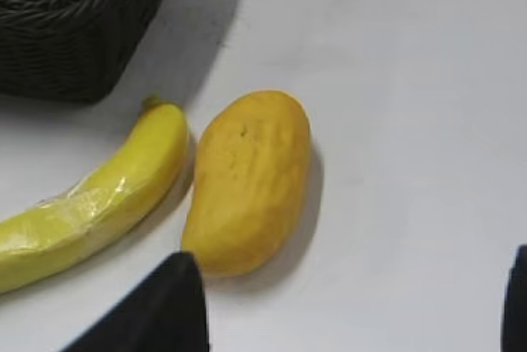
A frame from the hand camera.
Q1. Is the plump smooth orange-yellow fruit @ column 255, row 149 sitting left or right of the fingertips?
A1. Left.

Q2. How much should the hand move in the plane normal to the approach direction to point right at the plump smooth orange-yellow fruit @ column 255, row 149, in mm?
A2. Left: 51 millimeters, down: 71 millimeters.

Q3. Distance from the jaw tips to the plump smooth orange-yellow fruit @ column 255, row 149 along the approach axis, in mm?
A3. 236 millimeters.

